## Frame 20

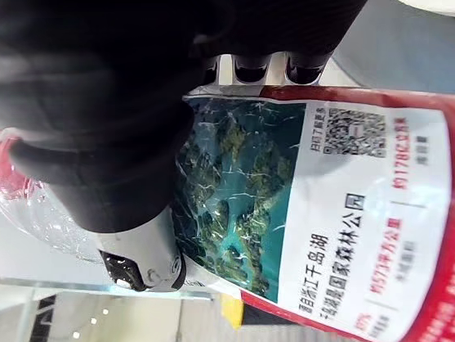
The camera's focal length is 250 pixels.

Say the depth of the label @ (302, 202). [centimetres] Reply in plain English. 6.8 centimetres, roughly.
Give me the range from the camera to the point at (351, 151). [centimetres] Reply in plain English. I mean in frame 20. 6.7 centimetres from the camera.
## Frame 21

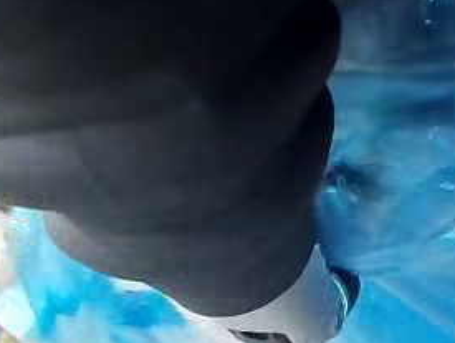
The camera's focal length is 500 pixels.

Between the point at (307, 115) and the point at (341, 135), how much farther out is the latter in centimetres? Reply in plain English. Something like 5.6 centimetres.
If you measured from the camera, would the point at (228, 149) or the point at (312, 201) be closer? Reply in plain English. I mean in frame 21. The point at (228, 149) is closer to the camera.
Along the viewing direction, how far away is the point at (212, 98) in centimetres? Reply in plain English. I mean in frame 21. The point at (212, 98) sits about 6.6 centimetres away.
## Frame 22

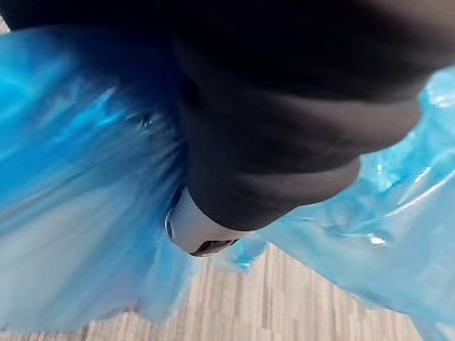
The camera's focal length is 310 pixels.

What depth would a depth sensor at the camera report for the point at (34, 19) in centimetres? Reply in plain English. Maybe 8.8 centimetres.
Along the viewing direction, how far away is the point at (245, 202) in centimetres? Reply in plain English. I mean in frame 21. Somewhere near 7.7 centimetres.
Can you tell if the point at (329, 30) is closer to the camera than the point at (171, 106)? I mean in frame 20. No.
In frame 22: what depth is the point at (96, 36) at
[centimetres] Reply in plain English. Around 8.6 centimetres.
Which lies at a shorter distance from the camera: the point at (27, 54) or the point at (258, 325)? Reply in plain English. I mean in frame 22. The nearer one is the point at (27, 54).
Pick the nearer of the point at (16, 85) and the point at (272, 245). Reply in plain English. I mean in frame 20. The point at (16, 85), by the look of it.
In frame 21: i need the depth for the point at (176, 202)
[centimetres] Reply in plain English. 7.4 centimetres.
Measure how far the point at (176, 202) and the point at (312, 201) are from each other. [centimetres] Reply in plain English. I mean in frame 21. My estimate is 2.7 centimetres.
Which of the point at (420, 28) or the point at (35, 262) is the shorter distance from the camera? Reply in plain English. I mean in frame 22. Looks like the point at (420, 28).
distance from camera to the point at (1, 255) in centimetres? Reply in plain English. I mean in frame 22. I'd say 11.5 centimetres.
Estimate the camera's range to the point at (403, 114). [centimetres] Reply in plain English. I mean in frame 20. About 6.9 centimetres.
